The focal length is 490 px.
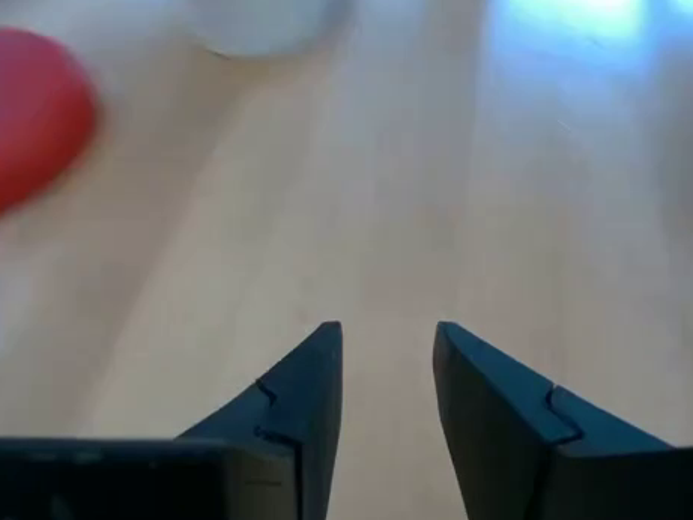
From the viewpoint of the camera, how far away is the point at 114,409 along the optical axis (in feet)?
0.63

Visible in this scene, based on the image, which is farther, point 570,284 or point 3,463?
point 570,284

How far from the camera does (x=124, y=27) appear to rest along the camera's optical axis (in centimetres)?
34.2

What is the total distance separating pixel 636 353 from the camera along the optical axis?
202mm

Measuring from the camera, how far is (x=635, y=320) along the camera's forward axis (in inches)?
8.27

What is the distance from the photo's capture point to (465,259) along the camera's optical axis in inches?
9.08

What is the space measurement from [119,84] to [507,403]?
319 mm

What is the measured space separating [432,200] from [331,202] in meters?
0.05

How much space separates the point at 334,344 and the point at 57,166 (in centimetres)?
23.9

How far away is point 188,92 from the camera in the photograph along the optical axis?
0.989 feet

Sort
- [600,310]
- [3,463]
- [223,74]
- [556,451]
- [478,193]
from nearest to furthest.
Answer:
[3,463] < [556,451] < [600,310] < [478,193] < [223,74]

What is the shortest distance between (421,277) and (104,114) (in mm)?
215

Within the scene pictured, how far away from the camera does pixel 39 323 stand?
0.701ft

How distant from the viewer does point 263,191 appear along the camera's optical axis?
255 mm

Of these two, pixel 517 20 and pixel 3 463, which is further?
pixel 517 20

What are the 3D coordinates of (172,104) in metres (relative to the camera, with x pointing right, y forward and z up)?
(-0.106, 0.296, 0.095)

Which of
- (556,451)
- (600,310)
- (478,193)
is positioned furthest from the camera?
(478,193)

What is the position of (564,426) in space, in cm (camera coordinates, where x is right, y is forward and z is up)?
(2.8, 6.2, -2.1)

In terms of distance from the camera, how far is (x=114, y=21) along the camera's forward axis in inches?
13.67

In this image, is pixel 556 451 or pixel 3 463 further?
pixel 556 451

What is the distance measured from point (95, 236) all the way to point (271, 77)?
0.14 m

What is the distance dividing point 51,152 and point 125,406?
0.15m

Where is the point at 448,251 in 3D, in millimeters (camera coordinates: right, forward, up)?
(49, 233, 4)
